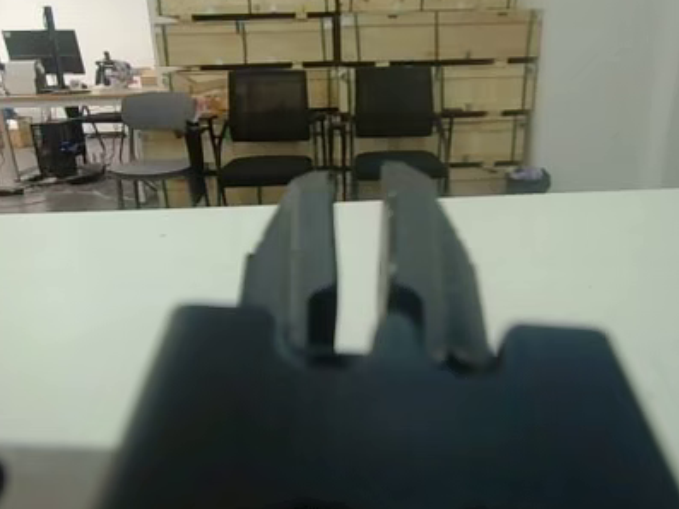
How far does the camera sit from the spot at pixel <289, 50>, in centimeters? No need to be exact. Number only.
269

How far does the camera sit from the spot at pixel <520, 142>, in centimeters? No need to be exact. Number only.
268

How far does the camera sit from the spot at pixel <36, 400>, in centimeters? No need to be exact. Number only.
31

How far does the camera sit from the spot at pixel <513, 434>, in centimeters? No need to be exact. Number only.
5

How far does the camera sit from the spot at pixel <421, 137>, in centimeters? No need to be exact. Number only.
262

